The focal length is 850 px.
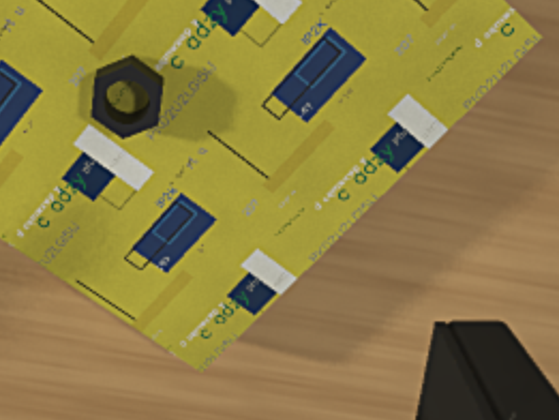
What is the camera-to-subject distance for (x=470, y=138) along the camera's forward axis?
0.29 m

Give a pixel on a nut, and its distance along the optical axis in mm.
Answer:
[127, 118], 241 mm

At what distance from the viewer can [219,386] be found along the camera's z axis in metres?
0.33

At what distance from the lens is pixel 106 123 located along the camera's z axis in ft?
0.78

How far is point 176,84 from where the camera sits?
0.801ft

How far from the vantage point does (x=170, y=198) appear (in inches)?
10.23
